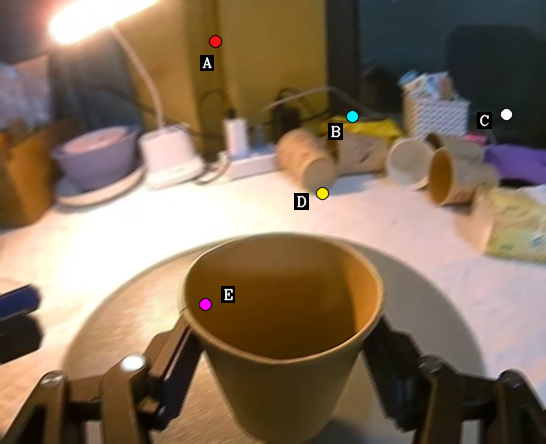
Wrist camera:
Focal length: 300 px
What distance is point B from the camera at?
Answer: about 52.7 centimeters
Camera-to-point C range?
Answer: about 62.6 centimeters
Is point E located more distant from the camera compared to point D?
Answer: nope
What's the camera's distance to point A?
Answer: about 43.2 centimeters
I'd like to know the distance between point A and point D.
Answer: about 31.4 centimeters
